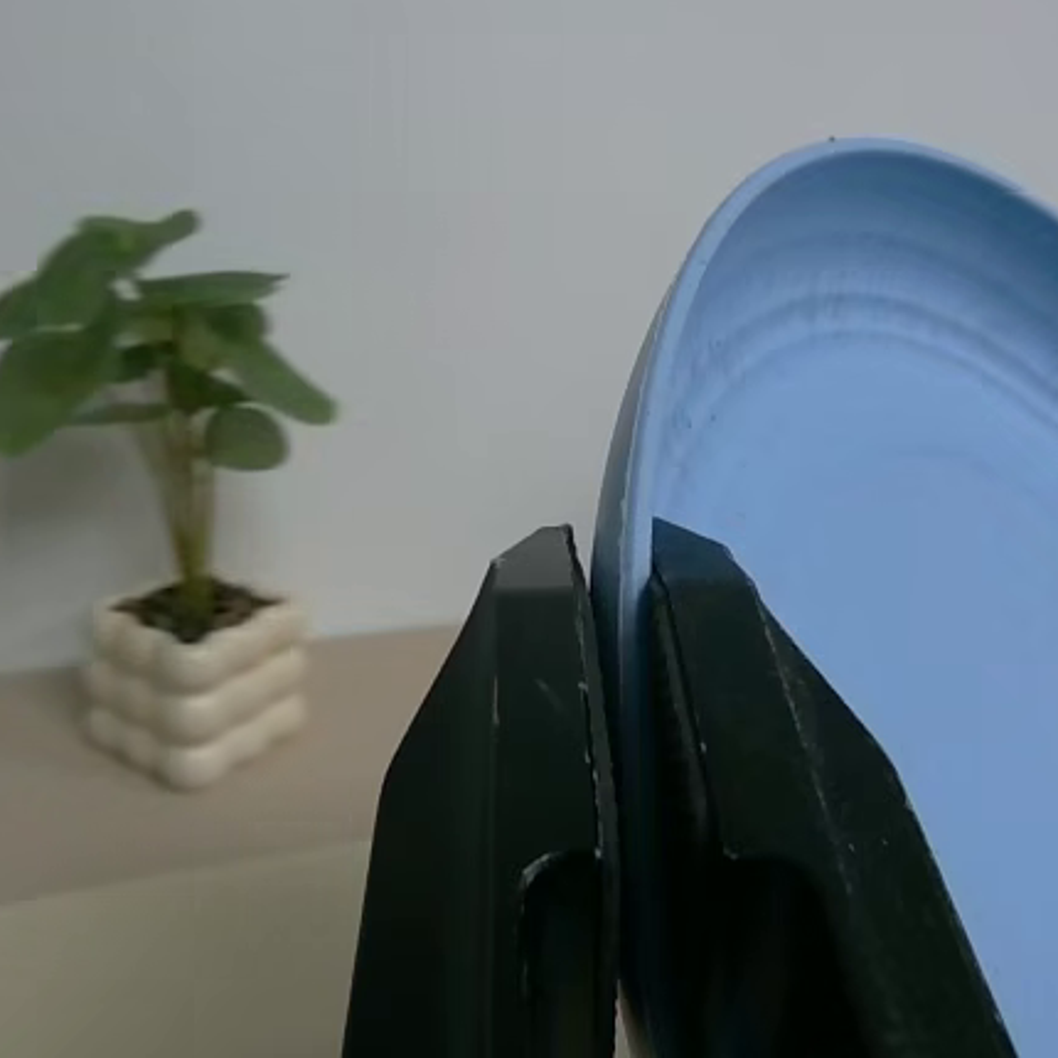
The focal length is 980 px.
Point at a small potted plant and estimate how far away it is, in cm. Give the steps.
Pixel: (168, 357)
Edges: (79, 221), (276, 739)
Apparent span = √((276 − 79)² + (739 − 221)²) = 554 px
True span ≈ 27.4 cm
Distance from the camera = focal length × true span ÷ apparent span = 980 × 27.4 ÷ 554 = 48.5 cm
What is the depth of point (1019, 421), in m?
0.185
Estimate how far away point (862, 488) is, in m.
0.153
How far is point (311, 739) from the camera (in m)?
0.529
